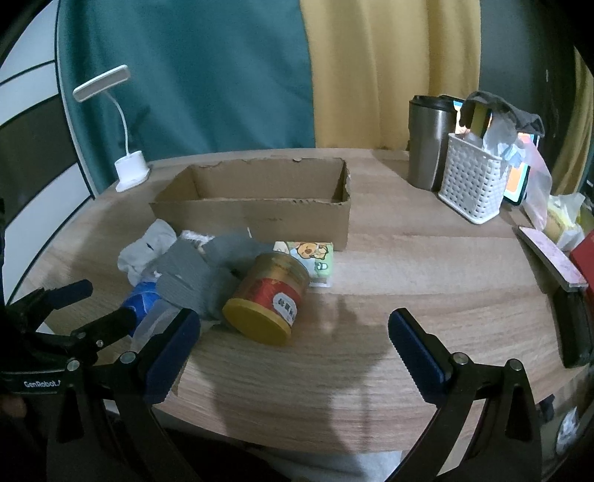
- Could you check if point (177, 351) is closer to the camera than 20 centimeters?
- Yes.
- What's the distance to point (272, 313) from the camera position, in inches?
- Its depth is about 6.1 inches.
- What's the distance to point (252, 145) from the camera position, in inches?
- I'd say 22.2 inches.
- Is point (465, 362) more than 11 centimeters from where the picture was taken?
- No.
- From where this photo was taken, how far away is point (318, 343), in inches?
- Estimated at 7.1 inches.
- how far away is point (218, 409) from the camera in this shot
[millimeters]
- 137 millimeters from the camera.
